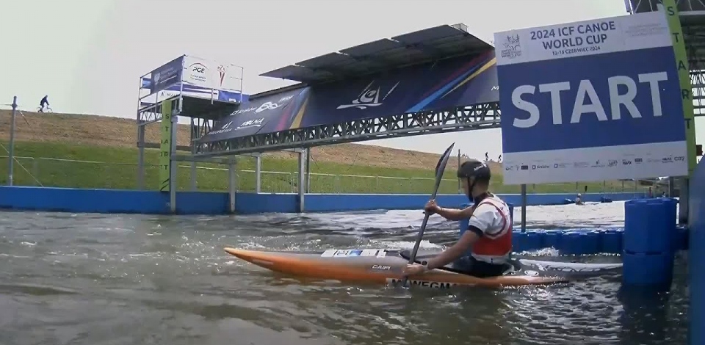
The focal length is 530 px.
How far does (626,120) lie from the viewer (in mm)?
5281

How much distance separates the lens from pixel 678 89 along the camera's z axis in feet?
16.8

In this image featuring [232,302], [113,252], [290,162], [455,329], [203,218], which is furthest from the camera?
[290,162]

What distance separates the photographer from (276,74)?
17.1 metres

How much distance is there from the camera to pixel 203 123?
2144cm

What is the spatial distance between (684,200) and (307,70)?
442 inches

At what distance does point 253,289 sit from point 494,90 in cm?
813

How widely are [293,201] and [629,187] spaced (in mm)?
30450

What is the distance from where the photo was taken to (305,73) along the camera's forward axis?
16422 mm

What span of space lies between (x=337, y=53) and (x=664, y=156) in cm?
1044

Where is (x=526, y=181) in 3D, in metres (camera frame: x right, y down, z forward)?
(1.85, 0.10, 5.66)

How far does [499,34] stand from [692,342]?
398 centimetres

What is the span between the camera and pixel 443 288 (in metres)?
5.02

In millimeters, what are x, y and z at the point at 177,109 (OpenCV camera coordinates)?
(-6238, -2263, 18984)

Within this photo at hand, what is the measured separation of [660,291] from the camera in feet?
15.8

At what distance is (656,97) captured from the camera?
518 cm

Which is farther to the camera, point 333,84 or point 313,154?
point 313,154

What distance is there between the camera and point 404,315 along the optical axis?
4215mm

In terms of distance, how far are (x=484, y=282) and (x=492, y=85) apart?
773cm

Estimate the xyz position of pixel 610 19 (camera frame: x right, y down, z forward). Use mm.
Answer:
(2620, -1554, 5410)

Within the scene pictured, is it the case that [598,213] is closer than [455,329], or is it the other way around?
[455,329]

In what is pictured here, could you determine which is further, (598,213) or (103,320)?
(598,213)

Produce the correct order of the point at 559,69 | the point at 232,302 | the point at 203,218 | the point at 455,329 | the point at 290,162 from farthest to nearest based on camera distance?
the point at 290,162 → the point at 203,218 → the point at 559,69 → the point at 232,302 → the point at 455,329
